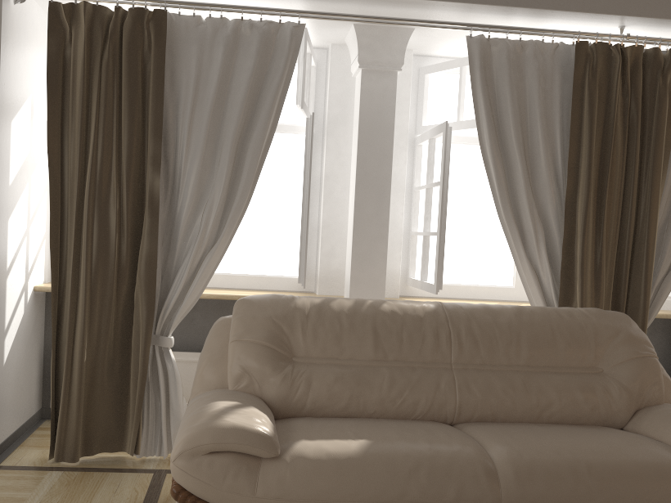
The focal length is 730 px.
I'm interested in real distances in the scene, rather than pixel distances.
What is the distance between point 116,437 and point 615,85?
120 inches

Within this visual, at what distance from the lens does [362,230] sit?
13.2ft

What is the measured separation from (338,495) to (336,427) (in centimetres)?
34

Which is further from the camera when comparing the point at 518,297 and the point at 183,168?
the point at 518,297

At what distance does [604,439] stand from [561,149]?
1661mm

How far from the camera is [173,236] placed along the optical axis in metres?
3.59

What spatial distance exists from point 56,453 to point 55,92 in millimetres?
1717

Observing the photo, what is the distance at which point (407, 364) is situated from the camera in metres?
2.91

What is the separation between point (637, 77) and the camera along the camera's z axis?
376 centimetres

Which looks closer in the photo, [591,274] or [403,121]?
[591,274]

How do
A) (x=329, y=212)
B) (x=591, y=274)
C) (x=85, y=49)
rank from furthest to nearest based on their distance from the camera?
(x=329, y=212), (x=591, y=274), (x=85, y=49)

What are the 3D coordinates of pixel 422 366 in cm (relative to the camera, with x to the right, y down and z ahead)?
(35, 46, 291)

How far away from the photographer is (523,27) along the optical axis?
3664mm

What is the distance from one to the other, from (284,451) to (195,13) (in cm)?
250

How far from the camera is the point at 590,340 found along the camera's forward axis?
3057 millimetres

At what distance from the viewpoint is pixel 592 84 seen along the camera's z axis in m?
3.70

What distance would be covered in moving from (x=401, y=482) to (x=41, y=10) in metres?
3.12

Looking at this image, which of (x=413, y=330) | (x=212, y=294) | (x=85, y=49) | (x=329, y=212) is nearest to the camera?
(x=413, y=330)

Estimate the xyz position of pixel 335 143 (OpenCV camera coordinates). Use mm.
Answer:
(1, -646, 4362)

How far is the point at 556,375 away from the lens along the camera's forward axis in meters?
2.97

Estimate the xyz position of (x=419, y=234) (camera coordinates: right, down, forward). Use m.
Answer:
(0.49, -0.10, 4.29)

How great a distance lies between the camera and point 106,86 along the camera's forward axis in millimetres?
3404

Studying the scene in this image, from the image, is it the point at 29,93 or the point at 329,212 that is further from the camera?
the point at 329,212
